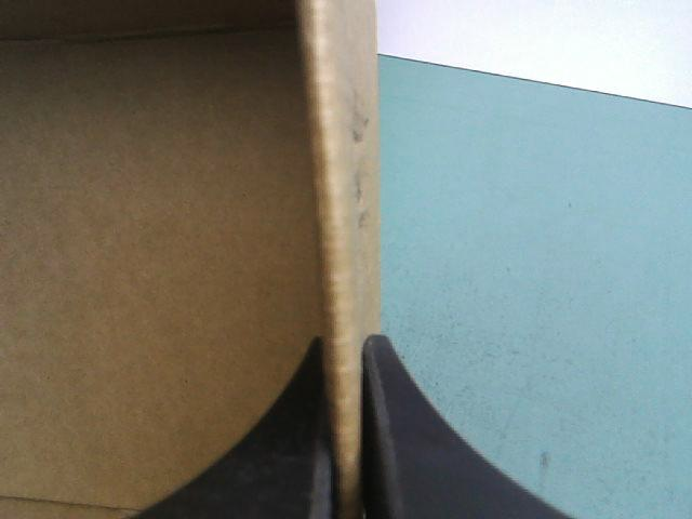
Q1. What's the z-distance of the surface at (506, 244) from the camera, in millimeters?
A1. It's roughly 463 mm from the lens.

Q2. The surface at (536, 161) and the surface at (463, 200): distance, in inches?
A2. Roughly 3.3 in in a straight line.

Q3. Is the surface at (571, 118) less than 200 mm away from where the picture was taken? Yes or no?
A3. no

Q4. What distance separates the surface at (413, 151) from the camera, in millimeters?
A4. Maybe 510 mm.

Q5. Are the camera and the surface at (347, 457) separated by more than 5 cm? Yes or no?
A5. yes

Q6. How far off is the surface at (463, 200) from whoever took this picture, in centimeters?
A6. That's 48.4 cm.

